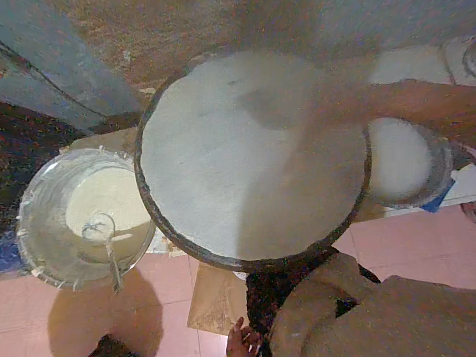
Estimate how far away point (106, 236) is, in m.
0.638
